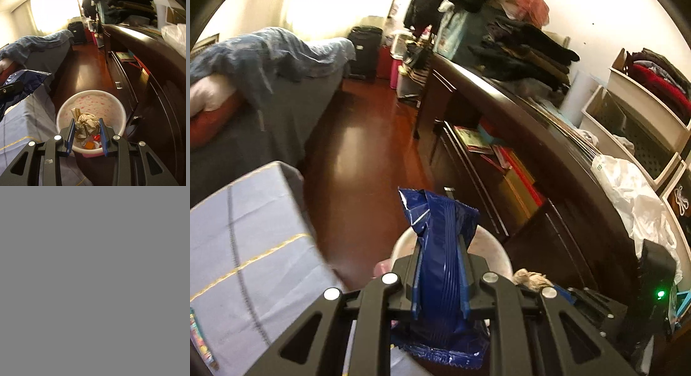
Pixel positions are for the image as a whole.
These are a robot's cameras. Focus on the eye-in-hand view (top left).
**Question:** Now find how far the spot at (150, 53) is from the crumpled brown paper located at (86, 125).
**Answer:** 23.3 cm

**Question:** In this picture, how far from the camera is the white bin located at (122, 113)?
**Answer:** 25.2 cm

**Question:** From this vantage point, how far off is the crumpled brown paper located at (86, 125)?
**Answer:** 10.9 cm

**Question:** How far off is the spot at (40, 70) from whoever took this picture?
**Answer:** 68.1 cm

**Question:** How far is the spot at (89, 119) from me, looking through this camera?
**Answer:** 11.4 cm

